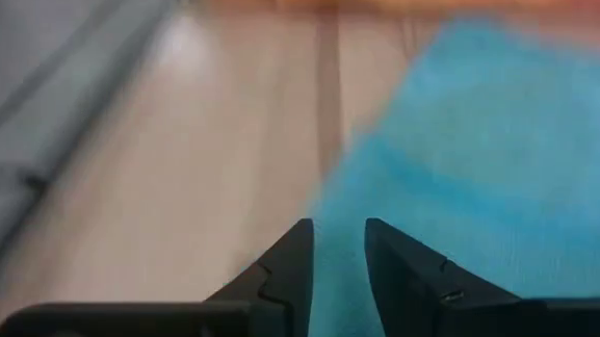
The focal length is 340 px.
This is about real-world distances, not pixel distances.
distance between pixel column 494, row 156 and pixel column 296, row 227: 11.5 cm
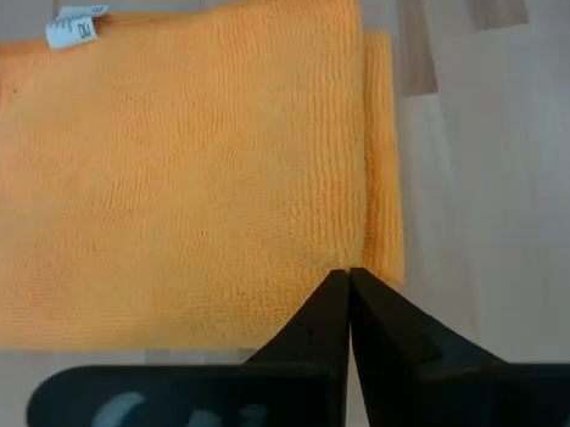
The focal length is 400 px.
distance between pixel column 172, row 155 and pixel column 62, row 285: 6.5 cm
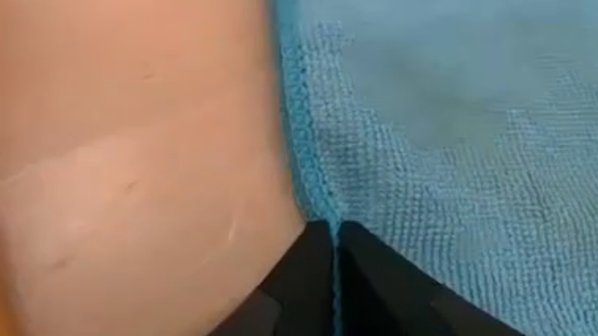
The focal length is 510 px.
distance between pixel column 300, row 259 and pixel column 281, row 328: 2.4 cm
